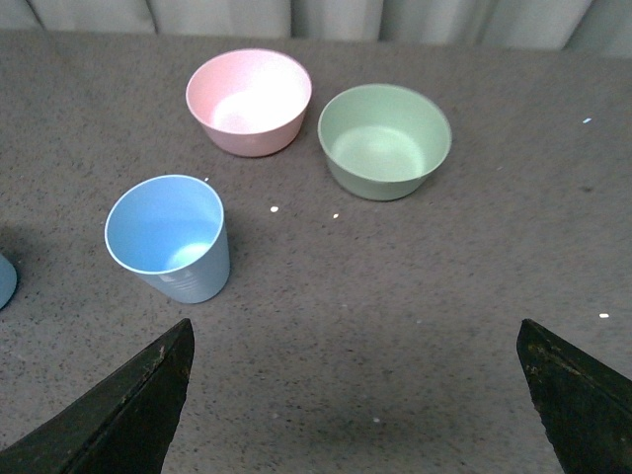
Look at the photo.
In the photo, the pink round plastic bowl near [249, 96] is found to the left of the gripper.
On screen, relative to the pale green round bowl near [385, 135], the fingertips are lower.
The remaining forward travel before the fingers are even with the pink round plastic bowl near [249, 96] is 0.371 m.
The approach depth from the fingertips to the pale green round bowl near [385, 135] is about 0.325 m.
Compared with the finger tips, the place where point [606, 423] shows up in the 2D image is lower.
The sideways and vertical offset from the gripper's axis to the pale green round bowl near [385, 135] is 0.061 m right and 0.037 m down.
